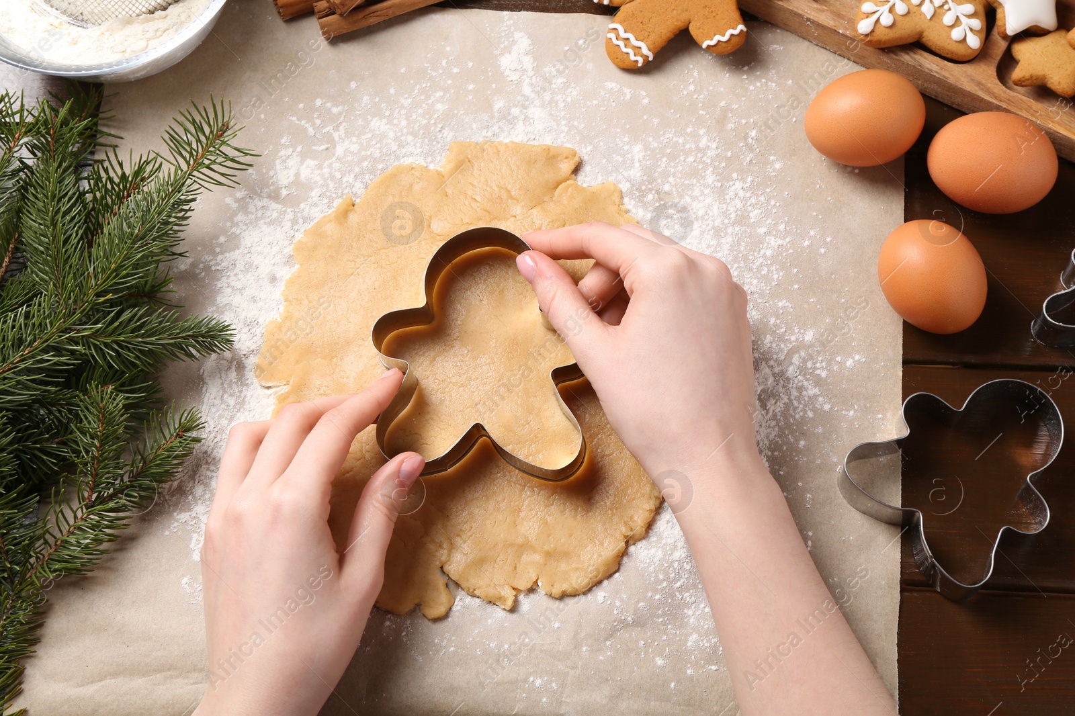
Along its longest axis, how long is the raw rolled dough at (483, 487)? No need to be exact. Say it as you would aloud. One hundred ninety-nine millimetres
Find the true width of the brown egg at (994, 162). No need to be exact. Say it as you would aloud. Forty-five millimetres
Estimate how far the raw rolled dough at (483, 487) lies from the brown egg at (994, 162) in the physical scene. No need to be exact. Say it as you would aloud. Two hundred sixty-eight millimetres
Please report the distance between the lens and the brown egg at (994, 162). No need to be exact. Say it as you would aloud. Three hundred sixty-six millimetres
